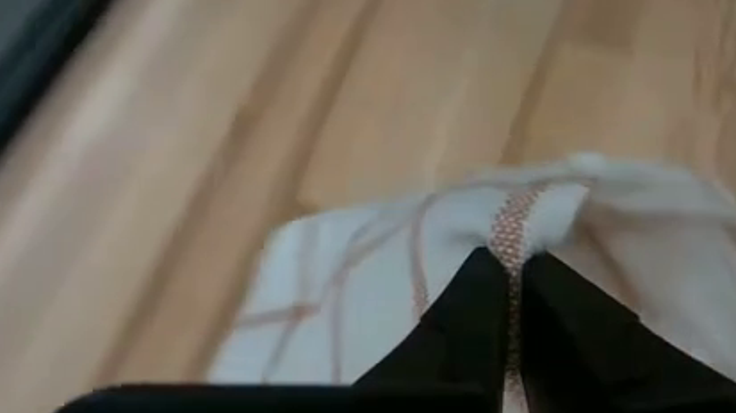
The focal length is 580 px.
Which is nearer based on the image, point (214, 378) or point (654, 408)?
point (654, 408)

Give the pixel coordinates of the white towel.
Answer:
[515,221]

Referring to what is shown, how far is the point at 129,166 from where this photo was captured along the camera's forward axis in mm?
366

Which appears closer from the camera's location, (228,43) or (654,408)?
(654,408)

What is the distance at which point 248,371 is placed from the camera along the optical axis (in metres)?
0.289

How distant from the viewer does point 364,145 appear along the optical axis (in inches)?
13.03

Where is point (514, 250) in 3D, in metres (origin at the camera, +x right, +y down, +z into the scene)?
(0.025, 0.007, 0.097)

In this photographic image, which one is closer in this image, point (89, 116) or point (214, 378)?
point (214, 378)

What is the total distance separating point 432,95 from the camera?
0.333 m

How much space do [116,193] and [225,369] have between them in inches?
5.29

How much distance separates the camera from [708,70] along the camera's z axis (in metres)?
0.293

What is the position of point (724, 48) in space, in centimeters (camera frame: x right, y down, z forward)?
(20.0, -8.8, 29.6)

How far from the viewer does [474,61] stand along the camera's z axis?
0.335 m

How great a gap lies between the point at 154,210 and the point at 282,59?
12.0 cm

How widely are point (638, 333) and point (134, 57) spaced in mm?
403

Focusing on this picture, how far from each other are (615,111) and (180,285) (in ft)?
0.829

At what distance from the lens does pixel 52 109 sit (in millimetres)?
401

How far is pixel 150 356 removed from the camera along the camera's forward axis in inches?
12.27
